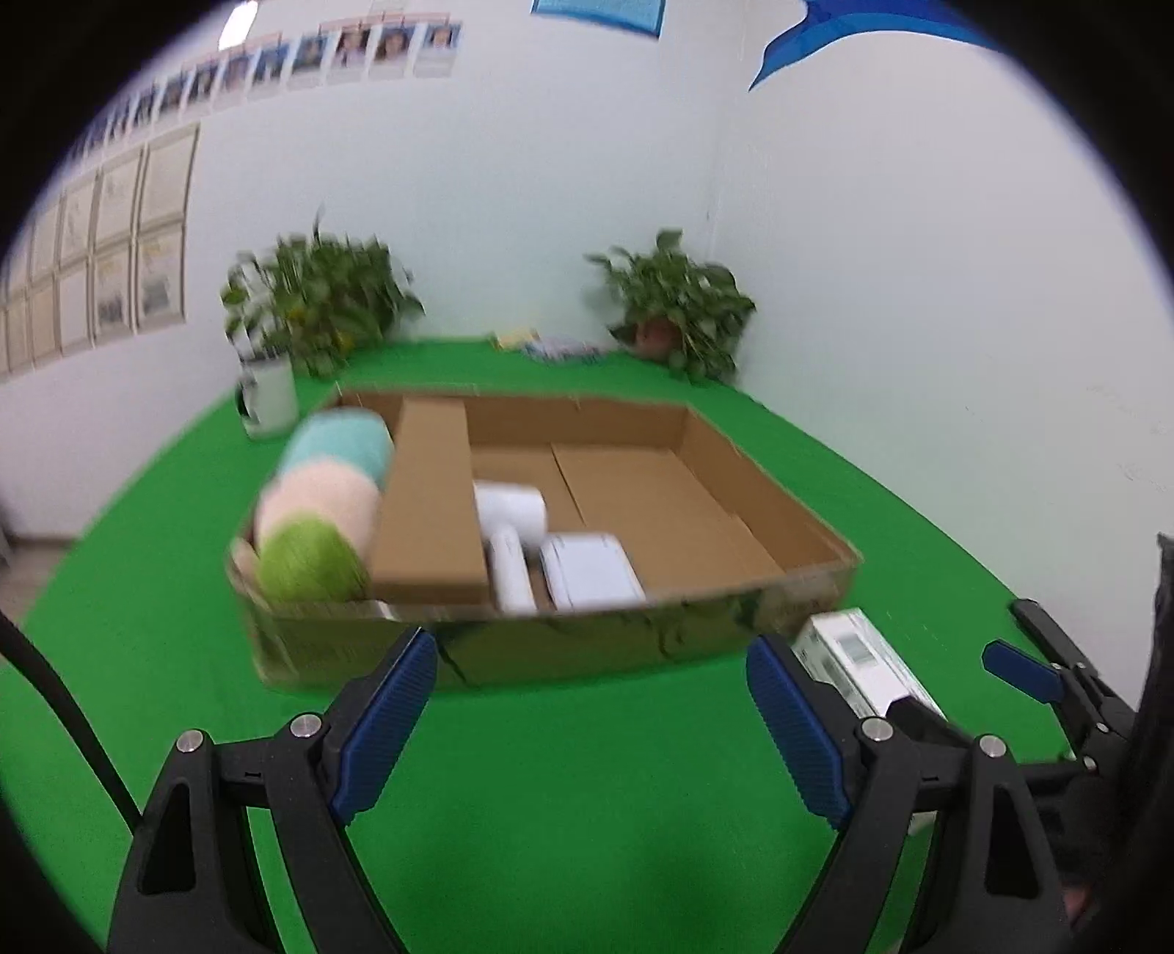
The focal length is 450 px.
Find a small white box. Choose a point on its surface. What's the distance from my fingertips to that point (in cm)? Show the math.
Where the fingertips would meet: pixel (592, 623), depth ≈ 13.1 cm
Small white box: pixel (591, 569), depth ≈ 34.0 cm
Ahead = object depth − fingertip depth = 34.0 − 13.1 = 20.9 cm
Right of the fingertips ≈ -0.1 cm
Down from the fingertips ≈ 1.4 cm
Total distance = √(ahead² + right² + down²) = √(20.9² + (-0.1)² + 1.4²) = 20.9 cm
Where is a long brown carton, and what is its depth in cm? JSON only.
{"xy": [430, 498], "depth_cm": 26.8}
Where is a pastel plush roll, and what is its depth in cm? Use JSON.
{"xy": [323, 498], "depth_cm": 22.4}
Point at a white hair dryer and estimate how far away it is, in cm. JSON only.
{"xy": [511, 536], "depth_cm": 32.5}
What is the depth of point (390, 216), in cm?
103.7
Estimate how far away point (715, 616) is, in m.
0.279
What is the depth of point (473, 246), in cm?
116.1
